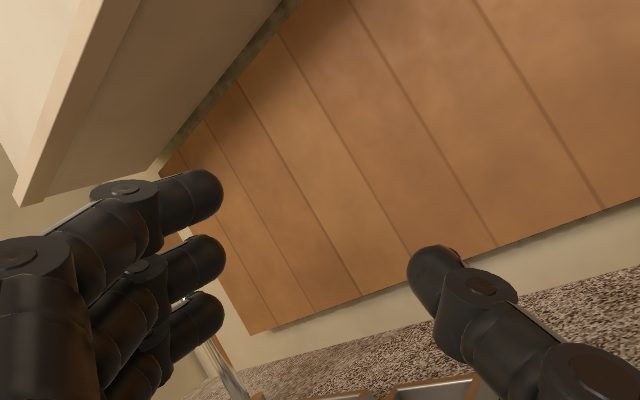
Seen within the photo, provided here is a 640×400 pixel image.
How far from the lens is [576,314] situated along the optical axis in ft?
1.517

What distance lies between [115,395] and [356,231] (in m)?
0.848

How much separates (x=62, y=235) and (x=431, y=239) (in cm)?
80.7

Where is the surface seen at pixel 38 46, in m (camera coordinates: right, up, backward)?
(-0.585, 0.319, -0.828)

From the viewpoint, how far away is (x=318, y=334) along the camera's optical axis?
48.33 inches

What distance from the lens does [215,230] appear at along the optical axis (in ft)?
4.119

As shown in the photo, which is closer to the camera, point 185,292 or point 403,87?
point 185,292

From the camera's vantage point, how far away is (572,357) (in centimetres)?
8.5

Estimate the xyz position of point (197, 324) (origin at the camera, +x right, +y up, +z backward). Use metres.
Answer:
(-0.040, -0.040, -0.129)

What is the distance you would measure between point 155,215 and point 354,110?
0.775 metres

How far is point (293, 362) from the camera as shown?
0.893m

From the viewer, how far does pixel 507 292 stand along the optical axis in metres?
0.108

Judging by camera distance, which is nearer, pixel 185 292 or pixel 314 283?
pixel 185 292

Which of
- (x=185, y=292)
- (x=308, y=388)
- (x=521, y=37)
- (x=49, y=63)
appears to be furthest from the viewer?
(x=49, y=63)

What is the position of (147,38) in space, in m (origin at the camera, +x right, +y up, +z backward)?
(-0.322, 0.301, -0.743)

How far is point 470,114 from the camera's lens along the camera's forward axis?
711 mm

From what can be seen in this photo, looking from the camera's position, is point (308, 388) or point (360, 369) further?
point (308, 388)

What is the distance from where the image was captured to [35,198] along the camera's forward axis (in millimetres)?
1078

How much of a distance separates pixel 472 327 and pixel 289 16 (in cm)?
97.4

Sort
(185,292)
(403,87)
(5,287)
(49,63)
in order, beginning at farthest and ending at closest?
(49,63), (403,87), (185,292), (5,287)

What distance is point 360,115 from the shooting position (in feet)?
2.751

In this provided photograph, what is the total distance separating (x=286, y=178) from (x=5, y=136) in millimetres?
789

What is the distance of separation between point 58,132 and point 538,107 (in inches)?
36.62
